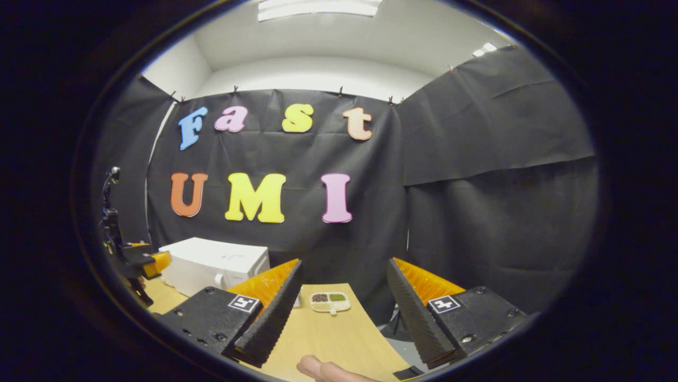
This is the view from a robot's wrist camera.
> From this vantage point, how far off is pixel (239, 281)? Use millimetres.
370
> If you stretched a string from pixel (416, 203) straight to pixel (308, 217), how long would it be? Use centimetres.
60.5
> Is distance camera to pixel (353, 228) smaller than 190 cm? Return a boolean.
true
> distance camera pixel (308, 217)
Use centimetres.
86.7
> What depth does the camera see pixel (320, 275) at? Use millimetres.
851
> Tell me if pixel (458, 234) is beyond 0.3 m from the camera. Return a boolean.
true
